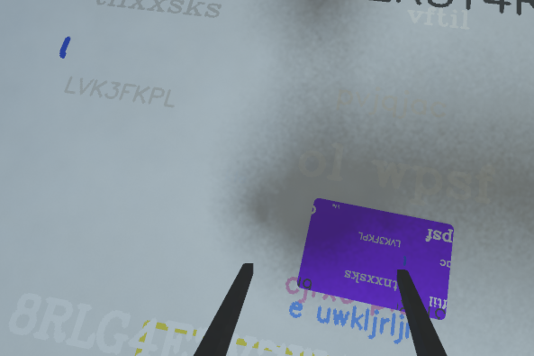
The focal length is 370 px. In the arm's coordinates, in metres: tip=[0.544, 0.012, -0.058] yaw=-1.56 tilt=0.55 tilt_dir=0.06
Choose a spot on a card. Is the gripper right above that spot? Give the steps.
Card: pixel (374, 254)
Where the gripper would land: (326, 270)
Error right in the image ≈ 0.027 m
Error up in the image ≈ 0.010 m
Image right, in the arm's axes = (cos(yaw), sin(yaw)) = (cos(-1.56), sin(-1.56)) = (0.011, -1.000)
Image up, in the arm's axes = (-sin(yaw), cos(yaw)) = (1.000, 0.011)
Move = error right × image right + error up × image up = 0.027 × (0.011, -1.000) + 0.010 × (1.000, 0.011) = (0.010, -0.027) m
New position = tip + move = (0.544, 0.012) + (0.010, -0.027) = (0.554, -0.015) m
Distance to move = √(0.010² + (-0.027)²) = 0.029 m
Lined up (within 0.02 m)? 0.029 ≥ 0.02, so no
